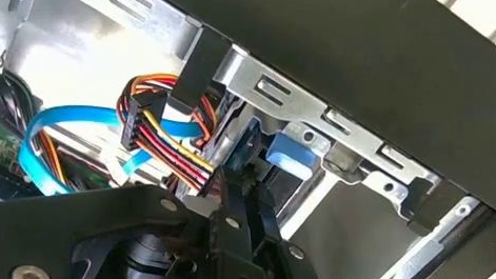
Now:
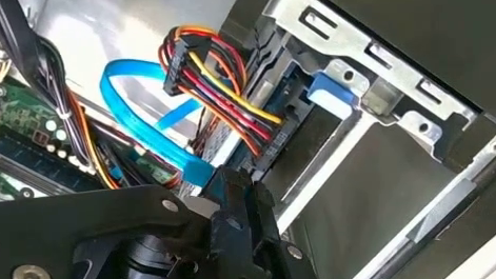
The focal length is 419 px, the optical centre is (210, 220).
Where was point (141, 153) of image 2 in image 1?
[116, 187]
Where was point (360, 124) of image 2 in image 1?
[324, 182]
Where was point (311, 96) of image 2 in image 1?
[269, 157]
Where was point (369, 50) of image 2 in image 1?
[325, 115]
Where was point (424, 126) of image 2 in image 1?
[390, 186]
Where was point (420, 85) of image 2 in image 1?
[381, 151]
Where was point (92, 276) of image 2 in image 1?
on the gripper
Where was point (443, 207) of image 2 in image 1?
[411, 268]
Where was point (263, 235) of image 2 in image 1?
on the gripper
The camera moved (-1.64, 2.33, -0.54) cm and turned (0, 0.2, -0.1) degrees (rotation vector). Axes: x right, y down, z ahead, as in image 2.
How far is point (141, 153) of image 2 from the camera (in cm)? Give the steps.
Match in image 1: (116, 187)
Lens distortion: small
Without the rotation = (116, 187) rotated by (0, -0.2, 0.1) degrees = (115, 187)
Parallax in y = 187 − 153 = 34 px
Pixels from centre = 187 − 220 = -33 px
Depth = (focal length × move down − pixels from centre × move ahead) ÷ parallax = (419 × 2.33 − (-33) × (-0.54)) ÷ 34 = (976.27 − 17.82) ÷ 34 = 958.45 ÷ 34 = 28.2 cm
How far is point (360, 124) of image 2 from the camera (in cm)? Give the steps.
Match in image 1: (324, 182)
Lens distortion: small
Without the rotation = (324, 182) rotated by (0, -0.2, 0.1) degrees = (322, 182)
Parallax in y = 182 − 124 = 58 px
Pixels from centre = 182 − 220 = -38 px
Depth = (focal length × move down − pixels from centre × move ahead) ÷ parallax = (419 × 2.33 − (-38) × (-0.54)) ÷ 58 = (976.27 − 20.52) ÷ 58 = 955.75 ÷ 58 = 16.5 cm
